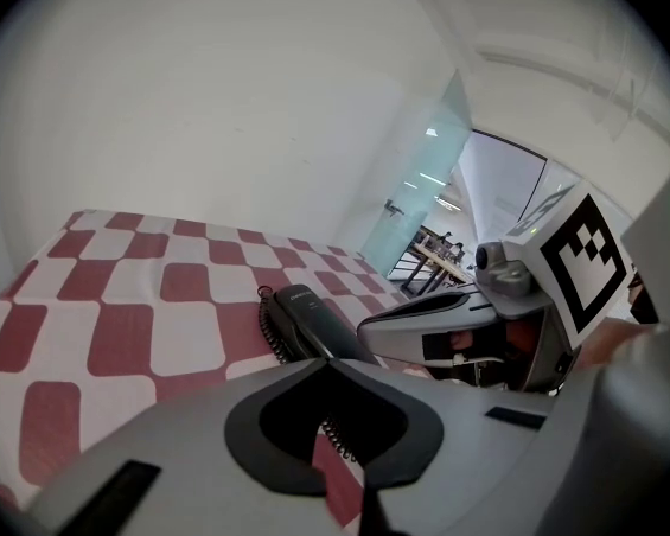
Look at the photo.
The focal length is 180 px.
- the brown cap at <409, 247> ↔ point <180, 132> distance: Not found.
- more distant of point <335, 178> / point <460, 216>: Point <460, 216>.
